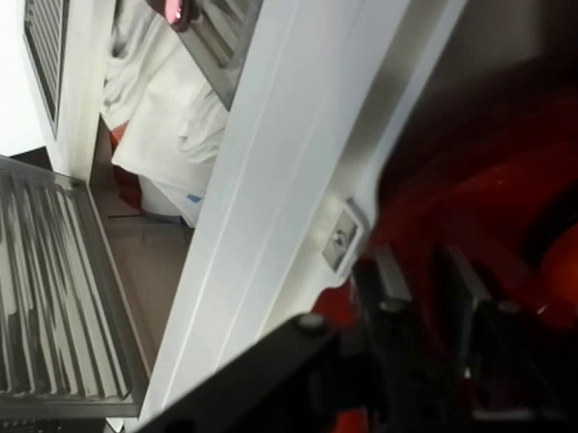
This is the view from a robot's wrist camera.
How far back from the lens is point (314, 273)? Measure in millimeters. Maybe 173 mm.
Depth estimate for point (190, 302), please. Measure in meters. Approximately 0.240 m.
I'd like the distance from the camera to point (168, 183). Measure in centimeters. About 43.7 cm from the camera.
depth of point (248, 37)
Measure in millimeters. 196 mm or so.
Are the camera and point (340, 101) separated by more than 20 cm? no
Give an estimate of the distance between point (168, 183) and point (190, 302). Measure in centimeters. About 21.2 cm, straight-line.
